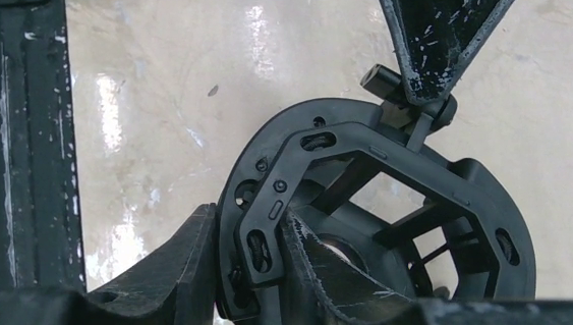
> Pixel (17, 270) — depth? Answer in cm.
That's 39.4 centimeters.
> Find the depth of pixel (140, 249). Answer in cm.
Its depth is about 41.5 centimeters.
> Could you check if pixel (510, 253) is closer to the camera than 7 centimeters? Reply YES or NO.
NO
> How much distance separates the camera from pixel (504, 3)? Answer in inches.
Approximately 5.4 inches.
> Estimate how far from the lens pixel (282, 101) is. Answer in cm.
Roughly 44.9 centimeters.
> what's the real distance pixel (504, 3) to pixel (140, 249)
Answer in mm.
369 millimeters
